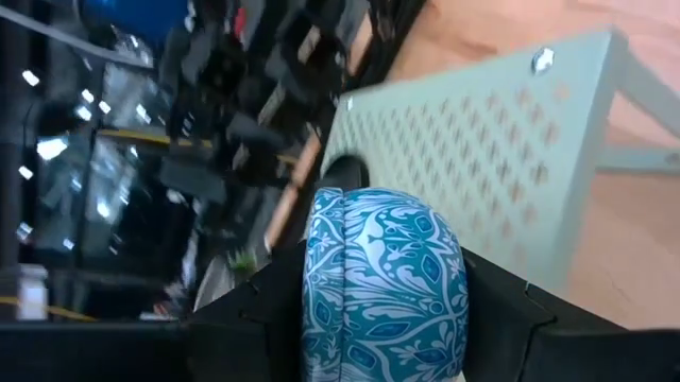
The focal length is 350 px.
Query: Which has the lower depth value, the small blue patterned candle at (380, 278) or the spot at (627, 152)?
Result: The small blue patterned candle at (380, 278)
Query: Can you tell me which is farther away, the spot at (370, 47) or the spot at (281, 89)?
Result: The spot at (370, 47)
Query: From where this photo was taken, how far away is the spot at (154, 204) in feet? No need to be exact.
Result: 11 feet
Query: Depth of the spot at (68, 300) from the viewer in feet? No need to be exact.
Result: 10 feet
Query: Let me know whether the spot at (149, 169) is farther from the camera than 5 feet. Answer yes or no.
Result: Yes
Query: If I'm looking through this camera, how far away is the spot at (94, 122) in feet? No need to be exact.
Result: 10 feet
